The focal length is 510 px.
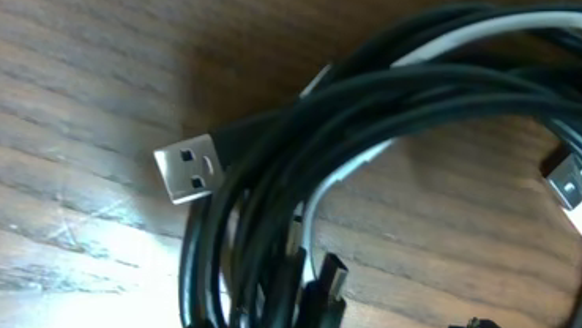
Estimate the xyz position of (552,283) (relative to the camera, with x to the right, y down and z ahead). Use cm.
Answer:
(7.7, 3.5, 14.2)

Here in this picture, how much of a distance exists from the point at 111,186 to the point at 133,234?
0.041ft

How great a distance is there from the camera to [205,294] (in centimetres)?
11.4

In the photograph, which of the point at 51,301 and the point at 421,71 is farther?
the point at 51,301

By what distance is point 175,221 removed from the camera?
0.417 feet

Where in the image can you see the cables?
(469, 201)

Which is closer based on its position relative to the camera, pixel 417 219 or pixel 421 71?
pixel 421 71

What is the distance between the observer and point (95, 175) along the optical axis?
12.3 cm

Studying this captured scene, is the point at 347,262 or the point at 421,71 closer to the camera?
the point at 421,71

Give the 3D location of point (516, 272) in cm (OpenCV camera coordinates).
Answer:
(6.5, 3.1, 14.0)

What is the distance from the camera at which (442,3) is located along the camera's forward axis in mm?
117

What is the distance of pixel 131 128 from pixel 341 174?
1.92 inches

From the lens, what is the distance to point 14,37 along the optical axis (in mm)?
114

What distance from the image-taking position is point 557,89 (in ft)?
0.371

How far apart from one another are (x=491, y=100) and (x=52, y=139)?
9.6 cm

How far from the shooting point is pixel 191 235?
119mm

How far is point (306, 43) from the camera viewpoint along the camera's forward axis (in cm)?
12.0

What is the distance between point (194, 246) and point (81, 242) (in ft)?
0.094
